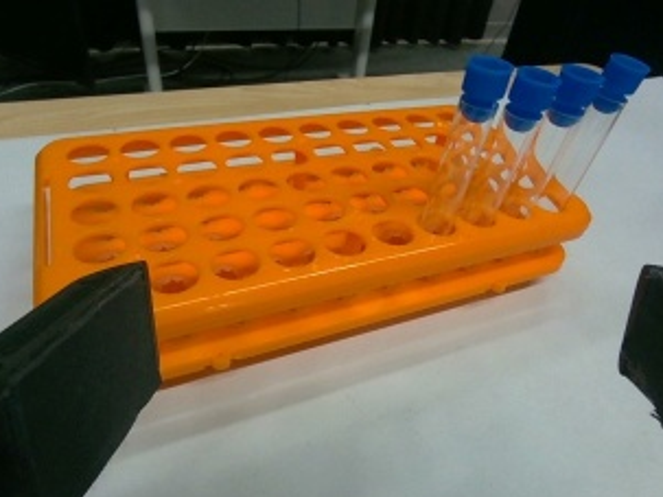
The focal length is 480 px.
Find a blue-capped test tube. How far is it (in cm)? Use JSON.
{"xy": [489, 71], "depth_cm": 16.3}
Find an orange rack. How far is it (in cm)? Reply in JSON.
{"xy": [263, 209], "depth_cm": 20.6}
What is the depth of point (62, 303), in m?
0.070
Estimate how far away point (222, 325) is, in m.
0.175
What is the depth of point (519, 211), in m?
0.223
